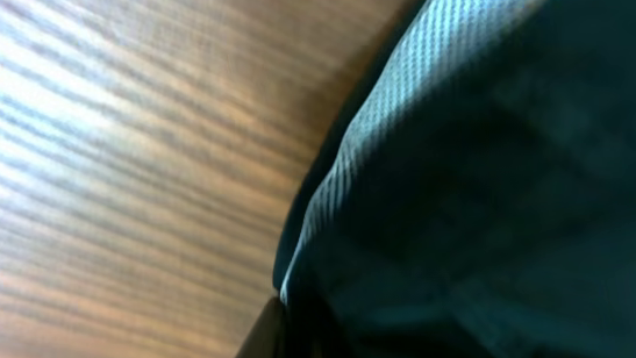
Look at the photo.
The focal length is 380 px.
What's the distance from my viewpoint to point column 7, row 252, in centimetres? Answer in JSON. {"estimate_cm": 10.8}
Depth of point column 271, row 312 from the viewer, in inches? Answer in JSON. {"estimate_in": 3.2}
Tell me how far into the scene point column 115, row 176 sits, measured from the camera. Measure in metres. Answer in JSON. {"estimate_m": 0.099}
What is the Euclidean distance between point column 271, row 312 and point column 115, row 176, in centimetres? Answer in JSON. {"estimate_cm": 5.6}
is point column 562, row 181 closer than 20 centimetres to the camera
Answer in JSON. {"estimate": true}
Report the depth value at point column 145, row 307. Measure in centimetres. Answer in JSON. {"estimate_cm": 12.7}
